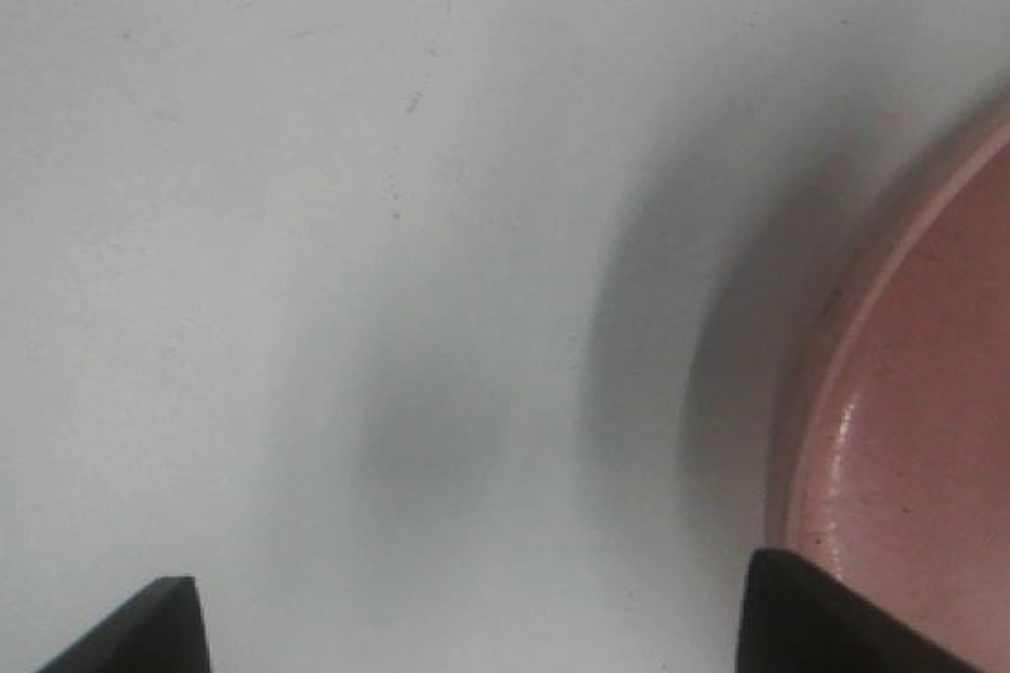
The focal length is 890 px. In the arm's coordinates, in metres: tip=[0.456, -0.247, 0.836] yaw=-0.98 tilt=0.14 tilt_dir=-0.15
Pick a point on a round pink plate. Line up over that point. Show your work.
Round pink plate: at (901, 439)
Spot straight below the gripper: (412, 447)
Gap right in the image ≈ 0.108 m
Gap up in the image ≈ 0.002 m
Image right, in the arm's axes = (cos(yaw), sin(yaw)) = (cos(-0.98), sin(-0.98)) = (0.557, -0.830)
Image up, in the arm's axes = (-sin(yaw), cos(yaw)) = (0.830, 0.557)
Move = gap right × image right + gap up × image up = 0.108 × (0.557, -0.830) + 0.002 × (0.830, 0.557) = (0.062, -0.089) m
Goal = tip + move = (0.456, -0.247) + (0.062, -0.089) = (0.518, -0.336) m
Distance to move = √(0.062² + (-0.089)²) = 0.108 m
Lined up before the move (within 0.02 m)? 0.108 ≥ 0.02, so no
